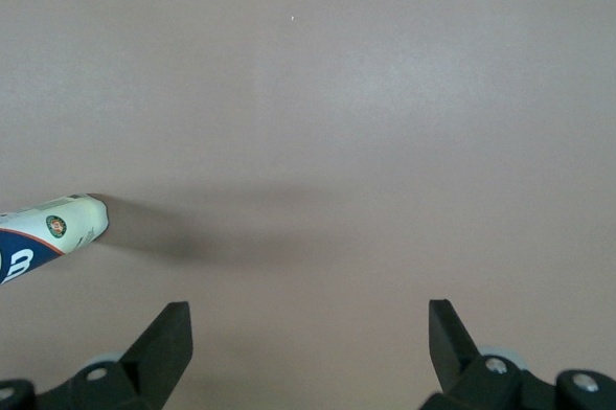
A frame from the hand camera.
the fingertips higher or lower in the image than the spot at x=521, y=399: higher
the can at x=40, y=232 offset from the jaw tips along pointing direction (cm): 27
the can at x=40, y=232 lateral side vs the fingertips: left
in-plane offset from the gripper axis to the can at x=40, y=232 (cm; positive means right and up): [-31, -5]
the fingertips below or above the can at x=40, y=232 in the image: below
